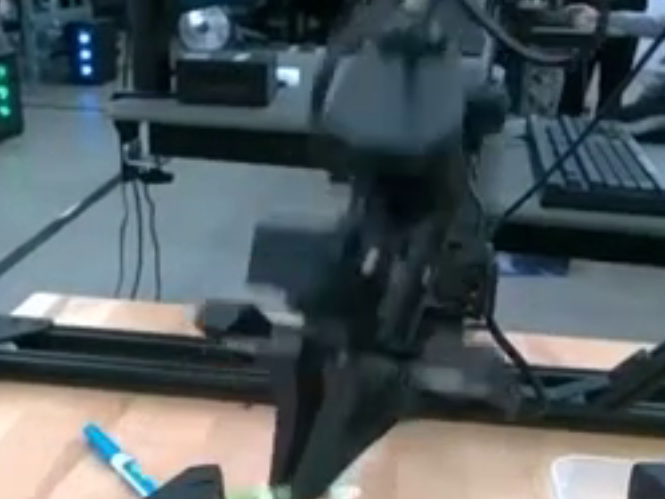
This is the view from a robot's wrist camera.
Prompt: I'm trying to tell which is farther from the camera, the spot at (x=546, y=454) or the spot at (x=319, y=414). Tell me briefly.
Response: Probably the spot at (x=546, y=454).

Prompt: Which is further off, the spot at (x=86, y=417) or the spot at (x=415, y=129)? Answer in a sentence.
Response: The more distant is the spot at (x=86, y=417).

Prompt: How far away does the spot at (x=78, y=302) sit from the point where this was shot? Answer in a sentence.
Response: It's 83 cm away.

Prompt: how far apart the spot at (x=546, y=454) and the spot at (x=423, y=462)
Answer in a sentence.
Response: My estimate is 9 cm.

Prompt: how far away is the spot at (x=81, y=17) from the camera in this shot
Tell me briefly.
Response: Depth: 561 cm.

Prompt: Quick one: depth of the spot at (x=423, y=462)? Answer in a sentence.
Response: I'd say 60 cm.

